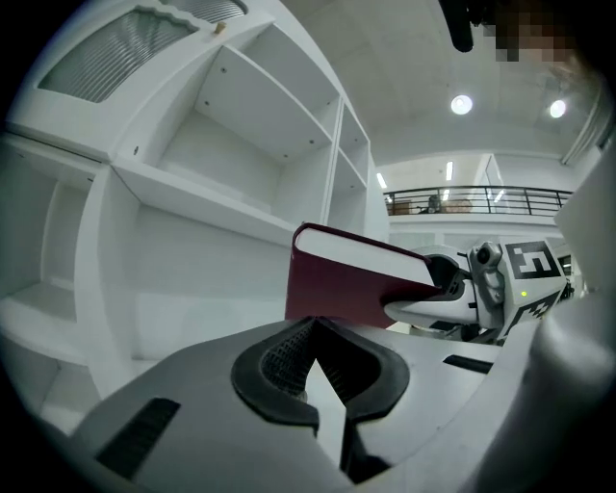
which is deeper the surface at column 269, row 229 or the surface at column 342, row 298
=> The surface at column 269, row 229
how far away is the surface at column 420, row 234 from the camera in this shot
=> 302.9cm
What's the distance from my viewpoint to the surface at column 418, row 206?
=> 332.5cm
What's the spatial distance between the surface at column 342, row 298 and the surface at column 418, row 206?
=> 439.5cm
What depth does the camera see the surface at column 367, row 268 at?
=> 12.6cm
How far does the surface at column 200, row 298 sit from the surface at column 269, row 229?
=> 29.4cm
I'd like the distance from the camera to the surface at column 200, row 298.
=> 34.6cm
